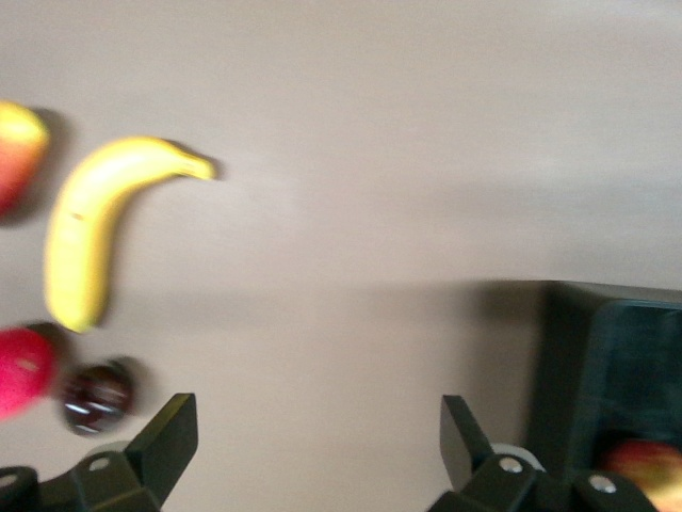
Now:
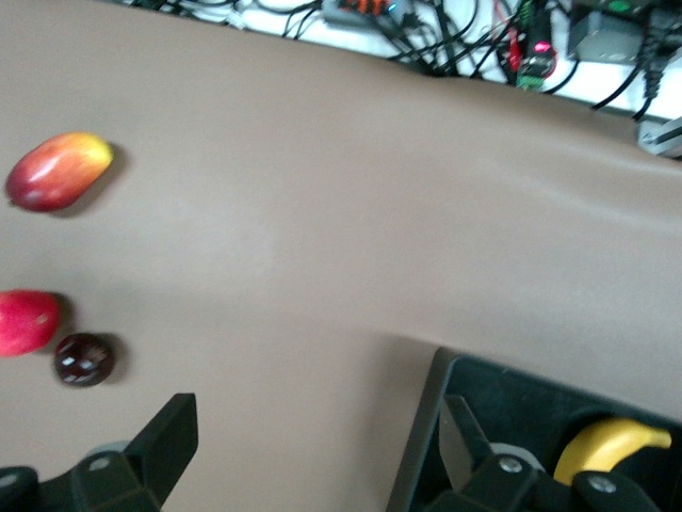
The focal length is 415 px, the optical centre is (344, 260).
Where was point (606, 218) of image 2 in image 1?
out of view
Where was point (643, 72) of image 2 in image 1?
out of view
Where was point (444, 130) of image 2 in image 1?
out of view
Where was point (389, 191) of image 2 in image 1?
[441, 82]
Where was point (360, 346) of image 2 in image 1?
[443, 304]
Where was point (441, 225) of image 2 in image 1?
[525, 115]
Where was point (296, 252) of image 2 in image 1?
[330, 200]
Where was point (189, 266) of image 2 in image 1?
[193, 251]
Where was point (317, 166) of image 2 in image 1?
[330, 71]
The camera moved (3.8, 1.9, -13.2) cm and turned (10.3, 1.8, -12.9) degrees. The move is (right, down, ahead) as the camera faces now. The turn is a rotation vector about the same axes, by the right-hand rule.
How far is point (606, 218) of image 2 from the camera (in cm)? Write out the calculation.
Same point in image 1: out of view, so can't triangulate
Depth ≈ 47.5 cm
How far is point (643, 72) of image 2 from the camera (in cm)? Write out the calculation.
Same point in image 1: out of view, so can't triangulate
Depth ≈ 46.0 cm
